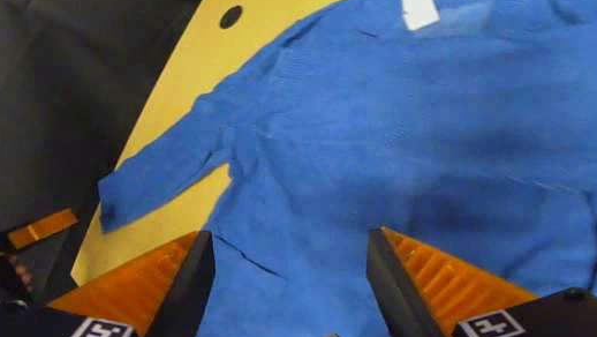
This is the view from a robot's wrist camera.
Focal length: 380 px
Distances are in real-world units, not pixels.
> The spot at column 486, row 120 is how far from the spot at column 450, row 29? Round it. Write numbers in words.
Five inches.
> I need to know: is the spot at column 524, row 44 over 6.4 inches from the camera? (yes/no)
Yes.
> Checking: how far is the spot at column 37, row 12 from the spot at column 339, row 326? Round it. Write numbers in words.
Forty-three inches.
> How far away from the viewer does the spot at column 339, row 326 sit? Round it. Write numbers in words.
Twelve inches.
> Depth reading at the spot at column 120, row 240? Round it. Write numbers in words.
Twenty-two inches.
